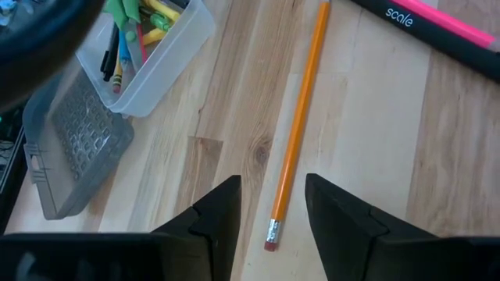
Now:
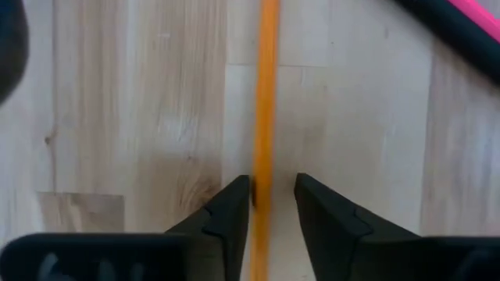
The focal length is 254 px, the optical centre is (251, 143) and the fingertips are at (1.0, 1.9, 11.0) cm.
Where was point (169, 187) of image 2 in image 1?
[245, 139]
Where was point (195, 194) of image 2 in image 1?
[258, 144]
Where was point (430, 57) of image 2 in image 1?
[427, 63]
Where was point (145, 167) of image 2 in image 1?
[237, 127]
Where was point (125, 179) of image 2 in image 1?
[226, 133]
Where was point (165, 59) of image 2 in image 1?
[259, 72]
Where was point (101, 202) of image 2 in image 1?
[212, 144]
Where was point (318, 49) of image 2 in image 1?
[344, 62]
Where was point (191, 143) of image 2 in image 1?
[263, 114]
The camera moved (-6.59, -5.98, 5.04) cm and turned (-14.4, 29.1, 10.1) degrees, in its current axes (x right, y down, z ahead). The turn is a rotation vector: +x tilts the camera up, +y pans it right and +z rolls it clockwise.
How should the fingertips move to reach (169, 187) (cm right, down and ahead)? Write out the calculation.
Match in image 1: (245, 139)
Lens distortion: small
With the camera's turn undone = (245, 139) rotated by (14.4, -29.1, -10.1) degrees = (91, 81)
Parallax in y = 81 - 187 = -106 px
Pixels from centre = 81 - 143 = -62 px
Depth = (focal length × move down - pixels from centre × move ahead) / parallax = (254 × (-5.98) - (-62) × 5.04) / (-106) = (-1518.92 - (-312.48)) / (-106) = -1206.44 / (-106) = 11.4 cm
Right of the camera = (x - centre x) × depth / focal length = (169 - 251) × 11.4 / 254 = -3.7 cm
Down from the camera = (y - centre y) × depth / focal length = (187 - 143) × 11.4 / 254 = 2.0 cm
Offset = (right, down, depth) - fingertips = (-3.7, 2.0, 11.4) - (1.0, 1.9, 11.0) = (-4.7, 0.1, 0.4) cm
Between the fingers? maybe
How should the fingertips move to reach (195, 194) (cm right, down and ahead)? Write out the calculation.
Match in image 1: (258, 144)
Lens distortion: small
With the camera's turn undone = (258, 144) rotated by (14.4, -29.1, -10.1) degrees = (110, 85)
Parallax in y = 85 - 194 = -109 px
Pixels from centre = 85 - 143 = -58 px
Depth = (focal length × move down - pixels from centre × move ahead) / parallax = (254 × (-5.98) - (-58) × 5.04) / (-109) = (-1518.92 - (-292.32)) / (-109) = -1226.6 / (-109) = 11.3 cm
Right of the camera = (x - centre x) × depth / focal length = (195 - 251) × 11.3 / 254 = -2.5 cm
Down from the camera = (y - centre y) × depth / focal length = (194 - 143) × 11.3 / 254 = 2.3 cm
Offset = (right, down, depth) - fingertips = (-2.5, 2.3, 11.3) - (1.0, 1.9, 11.0) = (-3.5, 0.4, 0.3) cm
Between the fingers? maybe
